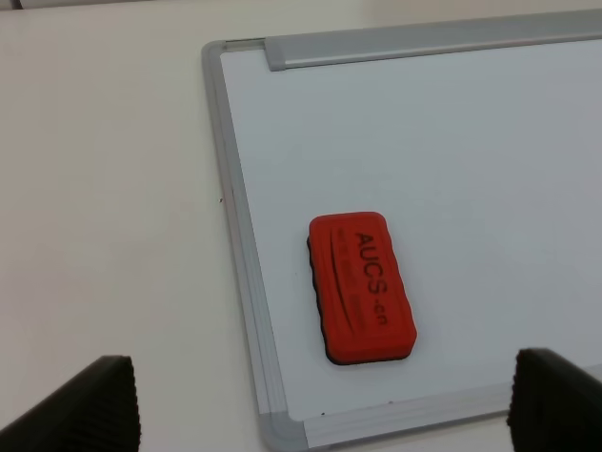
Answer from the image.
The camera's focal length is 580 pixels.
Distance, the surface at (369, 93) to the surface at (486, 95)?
4.5 in
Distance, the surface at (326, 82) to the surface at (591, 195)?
10.1 in
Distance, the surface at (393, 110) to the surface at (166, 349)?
11.9 in
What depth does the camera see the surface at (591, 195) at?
19.3 in
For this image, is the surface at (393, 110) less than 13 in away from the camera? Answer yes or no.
no
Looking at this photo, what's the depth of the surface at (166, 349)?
15.2 in
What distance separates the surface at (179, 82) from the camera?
21.8 in
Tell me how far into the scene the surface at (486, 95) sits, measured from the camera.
22.1 in
